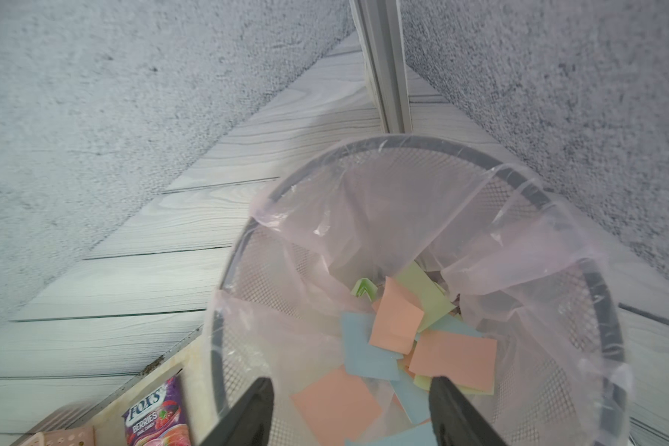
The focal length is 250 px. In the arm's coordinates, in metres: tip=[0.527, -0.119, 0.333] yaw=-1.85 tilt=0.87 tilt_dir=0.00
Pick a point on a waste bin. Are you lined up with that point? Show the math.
Waste bin: pixel (601, 295)
Where the gripper would land if lowered straight down: (408, 350)
Offset right in the picture ≈ 0.110 m
Offset up in the picture ≈ 0.031 m
Picture right, in the arm's axes = (cos(yaw), sin(yaw)) = (cos(-1.85), sin(-1.85)) = (-0.276, -0.961)
Picture up, in the arm's axes = (-sin(yaw), cos(yaw)) = (0.961, -0.276)
Move = offset right × picture right + offset up × picture up = 0.110 × (-0.276, -0.961) + 0.031 × (0.961, -0.276) = (-0.001, -0.114) m
New position = tip + move = (0.527, -0.119) + (-0.001, -0.114) = (0.526, -0.233) m
Length of the move = √((-0.001)² + (-0.114)²) = 0.114 m
Lined up (within 0.02 m)? 0.114 ≥ 0.02, so no
